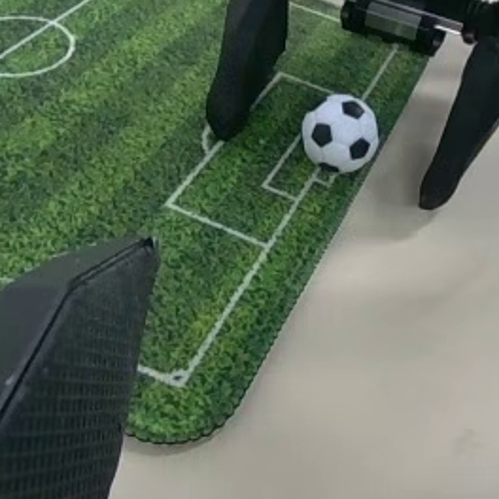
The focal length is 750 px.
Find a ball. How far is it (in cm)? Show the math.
Position in the image: (341, 133)
Edges: (301, 134), (378, 134)
Apparent size = 378 - 301 = 77 px
Real size ~ 2.2 cm
Depth = focal length * real size / apparent size = 750 * 2.2 / 77 = 21.4 cm
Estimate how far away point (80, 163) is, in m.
0.20
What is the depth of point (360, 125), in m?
0.21
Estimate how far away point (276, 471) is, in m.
0.15
